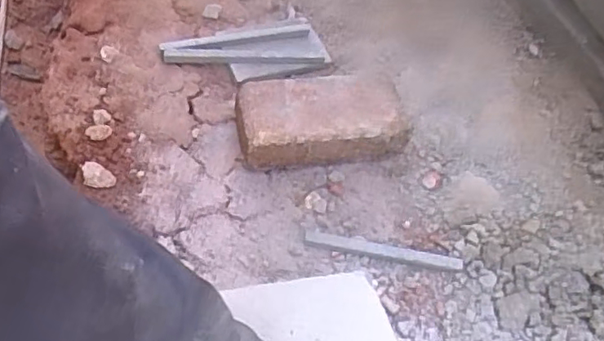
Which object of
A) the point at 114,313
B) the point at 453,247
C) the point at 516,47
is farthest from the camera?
the point at 516,47

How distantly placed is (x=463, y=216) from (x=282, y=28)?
14.39 inches

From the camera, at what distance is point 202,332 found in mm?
229

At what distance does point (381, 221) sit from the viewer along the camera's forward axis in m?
0.742

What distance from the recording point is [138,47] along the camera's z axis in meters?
0.815

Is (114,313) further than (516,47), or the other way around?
(516,47)

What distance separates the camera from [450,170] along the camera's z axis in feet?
2.587

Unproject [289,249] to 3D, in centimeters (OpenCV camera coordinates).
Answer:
(-1.8, 9.1, 70.9)

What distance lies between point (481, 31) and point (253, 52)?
0.369 metres

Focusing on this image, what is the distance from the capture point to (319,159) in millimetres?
748

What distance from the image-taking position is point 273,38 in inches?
33.37

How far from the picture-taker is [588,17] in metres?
0.887

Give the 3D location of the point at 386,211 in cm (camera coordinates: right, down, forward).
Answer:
(10.0, 4.8, 75.0)

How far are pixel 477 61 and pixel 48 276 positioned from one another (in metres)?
0.828

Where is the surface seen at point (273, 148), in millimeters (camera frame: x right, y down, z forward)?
(-37, -27, 701)

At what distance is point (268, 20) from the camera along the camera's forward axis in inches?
34.99

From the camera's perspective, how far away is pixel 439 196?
2.515ft

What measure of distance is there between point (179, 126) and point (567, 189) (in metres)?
0.499

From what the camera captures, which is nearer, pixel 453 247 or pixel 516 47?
pixel 453 247

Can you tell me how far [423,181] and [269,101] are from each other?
22.2 centimetres

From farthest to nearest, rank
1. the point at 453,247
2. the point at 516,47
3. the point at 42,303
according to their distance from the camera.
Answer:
the point at 516,47 → the point at 453,247 → the point at 42,303

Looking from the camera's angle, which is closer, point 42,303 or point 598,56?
point 42,303

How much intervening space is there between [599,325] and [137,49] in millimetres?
658
